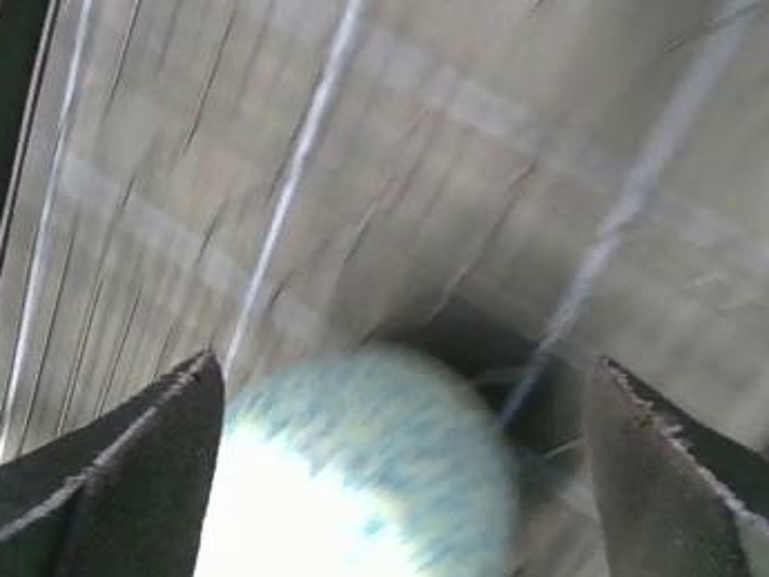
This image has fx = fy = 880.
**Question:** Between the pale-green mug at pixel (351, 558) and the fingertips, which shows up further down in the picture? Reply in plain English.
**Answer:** In the picture, the pale-green mug at pixel (351, 558) appears further down.

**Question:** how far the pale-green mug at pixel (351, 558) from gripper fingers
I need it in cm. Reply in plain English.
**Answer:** It's 9.5 cm.

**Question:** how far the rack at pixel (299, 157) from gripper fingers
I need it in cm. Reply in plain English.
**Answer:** It's 18.0 cm.

